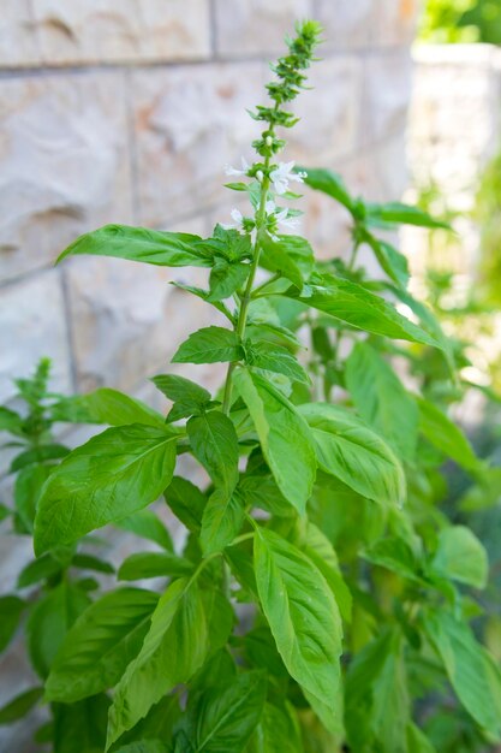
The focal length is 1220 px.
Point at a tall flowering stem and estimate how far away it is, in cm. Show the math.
Location: (266, 165)
Opposite edges: (222, 407), (302, 24)
Span in the image = sqrt((302 - 222)^2 + (407 - 24)^2) = 391 px
Actual span: about 18.3 cm
Depth = focal length * actual span / span in the image = 1220 * 18.3 / 391 = 57.1 cm
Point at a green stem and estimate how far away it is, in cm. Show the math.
Location: (249, 284)
Opposite edges: (225, 411), (268, 156)
Span in the image = sqrt((268 - 225)^2 + (411 - 156)^2) = 259 px
Actual span: about 12.1 cm
Depth = focal length * actual span / span in the image = 1220 * 12.1 / 259 = 57.0 cm
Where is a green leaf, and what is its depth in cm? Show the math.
Location: (299, 615)
Opposite edges: (263, 528), (335, 713)
Span in the image = sqrt((335 - 263)^2 + (713 - 528)^2) = 199 px
Actual span: about 9.6 cm
Depth = focal length * actual span / span in the image = 1220 * 9.6 / 199 = 58.9 cm
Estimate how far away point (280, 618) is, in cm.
58.4
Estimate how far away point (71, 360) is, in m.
0.880
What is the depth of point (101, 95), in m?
0.860
